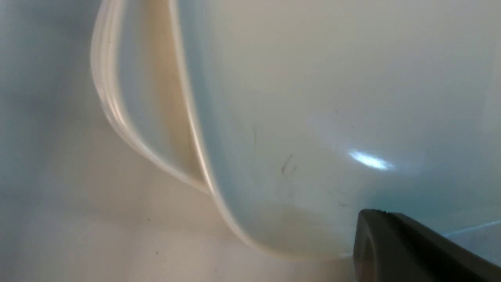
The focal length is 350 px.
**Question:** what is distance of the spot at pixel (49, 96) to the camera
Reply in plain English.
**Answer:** Its depth is about 16 cm.

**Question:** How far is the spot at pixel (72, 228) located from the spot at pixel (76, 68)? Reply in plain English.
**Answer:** Somewhere around 7 cm.

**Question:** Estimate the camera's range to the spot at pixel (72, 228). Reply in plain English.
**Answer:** Around 15 cm.

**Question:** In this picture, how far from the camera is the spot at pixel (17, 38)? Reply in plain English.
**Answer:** Somewhere near 15 cm.

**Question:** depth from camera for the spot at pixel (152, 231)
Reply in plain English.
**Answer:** It's 17 cm away.

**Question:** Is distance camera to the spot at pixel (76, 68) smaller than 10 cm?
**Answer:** no

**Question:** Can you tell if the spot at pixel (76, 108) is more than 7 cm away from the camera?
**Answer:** yes

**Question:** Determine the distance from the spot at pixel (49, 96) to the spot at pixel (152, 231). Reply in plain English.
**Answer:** Straight line: 8 cm.

